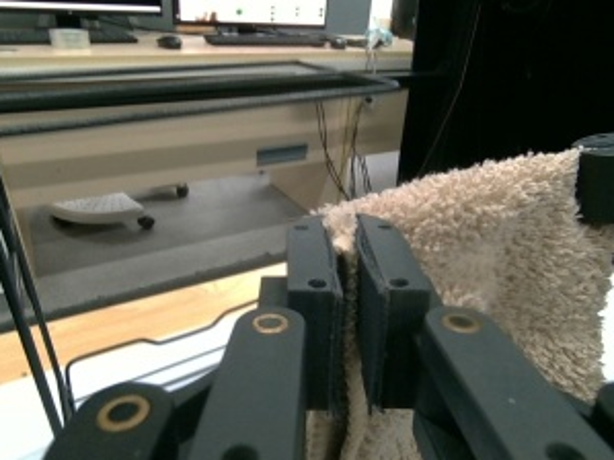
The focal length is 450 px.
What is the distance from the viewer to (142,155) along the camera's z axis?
4.442 feet

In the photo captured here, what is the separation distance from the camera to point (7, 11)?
4.249 ft

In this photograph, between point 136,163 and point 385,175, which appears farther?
point 385,175

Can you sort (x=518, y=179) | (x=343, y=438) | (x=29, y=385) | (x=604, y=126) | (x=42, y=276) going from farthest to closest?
(x=42, y=276) > (x=604, y=126) > (x=29, y=385) > (x=518, y=179) > (x=343, y=438)

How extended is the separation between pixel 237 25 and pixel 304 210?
0.819 metres

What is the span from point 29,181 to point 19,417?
107.3cm

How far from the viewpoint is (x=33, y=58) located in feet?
3.515

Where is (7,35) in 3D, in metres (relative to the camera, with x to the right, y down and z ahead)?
(-0.828, -0.537, 1.187)

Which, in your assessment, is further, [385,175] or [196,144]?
[385,175]

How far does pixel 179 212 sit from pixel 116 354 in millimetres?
1591

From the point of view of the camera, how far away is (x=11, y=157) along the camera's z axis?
1.163m

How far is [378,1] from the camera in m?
3.286

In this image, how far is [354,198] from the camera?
1854mm

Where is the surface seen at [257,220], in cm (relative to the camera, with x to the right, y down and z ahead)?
(-21.5, -4.0, 193.0)

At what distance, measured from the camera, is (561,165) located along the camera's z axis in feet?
0.475

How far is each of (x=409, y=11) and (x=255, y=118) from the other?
121.1 centimetres

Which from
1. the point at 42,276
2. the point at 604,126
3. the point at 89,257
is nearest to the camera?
the point at 604,126

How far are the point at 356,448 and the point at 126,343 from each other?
38.3 centimetres

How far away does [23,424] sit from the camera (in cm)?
33.5

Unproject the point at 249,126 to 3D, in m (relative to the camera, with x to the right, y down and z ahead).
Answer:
(-0.196, -0.352, 1.501)

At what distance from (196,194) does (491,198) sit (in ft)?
6.818

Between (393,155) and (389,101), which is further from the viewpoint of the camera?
(393,155)

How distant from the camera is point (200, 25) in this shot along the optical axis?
5.183 feet
